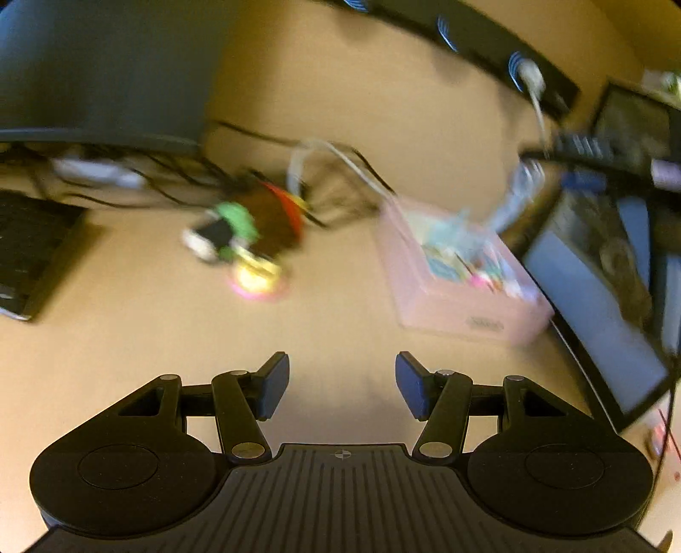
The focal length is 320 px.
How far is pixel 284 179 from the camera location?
16.56 inches

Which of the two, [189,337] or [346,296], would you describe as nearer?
[189,337]

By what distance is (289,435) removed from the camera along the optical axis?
0.659 ft

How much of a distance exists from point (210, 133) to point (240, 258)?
24.3cm

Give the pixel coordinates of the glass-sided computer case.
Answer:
(596, 297)

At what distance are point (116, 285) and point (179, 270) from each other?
0.065m

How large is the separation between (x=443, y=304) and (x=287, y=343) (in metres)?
0.155

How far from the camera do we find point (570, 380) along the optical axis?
35.2cm

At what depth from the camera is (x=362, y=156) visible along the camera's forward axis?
434 millimetres

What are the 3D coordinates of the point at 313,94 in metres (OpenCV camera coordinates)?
(-0.038, -0.260, 0.382)

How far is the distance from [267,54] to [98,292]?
35.3 cm

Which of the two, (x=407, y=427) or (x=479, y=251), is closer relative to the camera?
(x=407, y=427)

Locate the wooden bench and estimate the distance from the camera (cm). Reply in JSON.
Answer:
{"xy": [127, 340], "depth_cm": 20.5}

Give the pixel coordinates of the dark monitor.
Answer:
(101, 72)

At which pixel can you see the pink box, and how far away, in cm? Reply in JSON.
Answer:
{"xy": [464, 315], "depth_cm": 31.9}

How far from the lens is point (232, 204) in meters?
0.315

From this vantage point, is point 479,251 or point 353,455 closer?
point 353,455

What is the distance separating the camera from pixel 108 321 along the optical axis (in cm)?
20.8

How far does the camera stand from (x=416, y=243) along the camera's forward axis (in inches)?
13.08

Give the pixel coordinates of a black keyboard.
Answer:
[30, 256]

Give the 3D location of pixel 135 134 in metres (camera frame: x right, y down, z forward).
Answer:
(-0.213, -0.156, 0.253)

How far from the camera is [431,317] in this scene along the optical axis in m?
0.316
